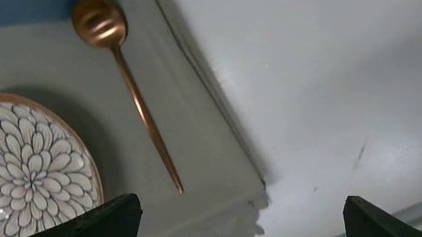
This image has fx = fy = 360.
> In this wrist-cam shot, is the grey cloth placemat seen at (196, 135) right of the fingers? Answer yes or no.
no
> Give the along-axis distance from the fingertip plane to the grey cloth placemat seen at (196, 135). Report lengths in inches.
about 7.0 in
